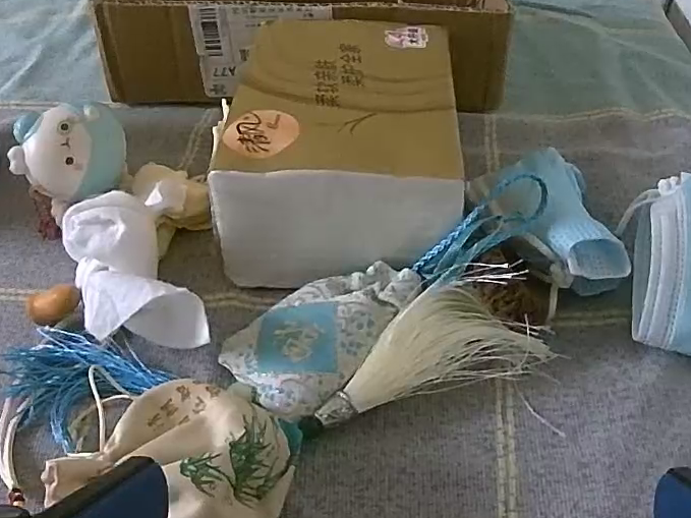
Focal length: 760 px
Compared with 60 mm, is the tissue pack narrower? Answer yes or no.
no

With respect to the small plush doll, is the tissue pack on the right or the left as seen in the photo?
right

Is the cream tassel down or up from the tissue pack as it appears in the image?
down

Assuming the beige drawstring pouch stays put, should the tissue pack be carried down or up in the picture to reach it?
down

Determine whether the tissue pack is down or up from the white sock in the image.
up

